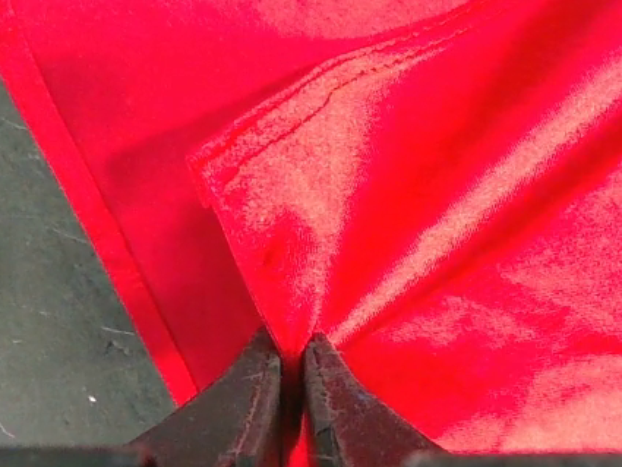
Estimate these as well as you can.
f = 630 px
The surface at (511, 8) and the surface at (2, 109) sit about 13.6 cm from each other.
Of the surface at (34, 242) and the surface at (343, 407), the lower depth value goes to the surface at (343, 407).
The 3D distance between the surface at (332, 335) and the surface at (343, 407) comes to 8.3 cm.
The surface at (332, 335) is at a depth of 17.7 cm.
